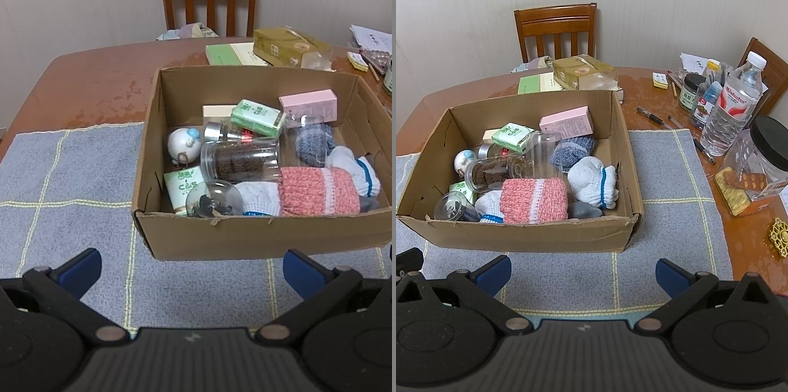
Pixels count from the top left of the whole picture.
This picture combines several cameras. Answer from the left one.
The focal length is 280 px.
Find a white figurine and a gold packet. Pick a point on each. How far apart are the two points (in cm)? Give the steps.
White figurine: at (183, 148), depth ≈ 34.4 cm
Gold packet: at (289, 45), depth ≈ 43.2 cm
Difference across the image ≈ 27.5 cm
Depth difference = 43.2 - 34.4 = 8.8 cm
Total distance = sqrt(difference across the image^2 + depth difference^2) = sqrt(27.5^2 + 8.8^2) = 28.9 cm
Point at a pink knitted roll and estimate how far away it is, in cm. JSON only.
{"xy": [318, 191], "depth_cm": 26.2}
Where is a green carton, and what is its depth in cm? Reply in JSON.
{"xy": [258, 116], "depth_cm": 33.4}
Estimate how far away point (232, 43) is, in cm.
55.9
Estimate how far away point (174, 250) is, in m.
0.270
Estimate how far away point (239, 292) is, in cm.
27.9
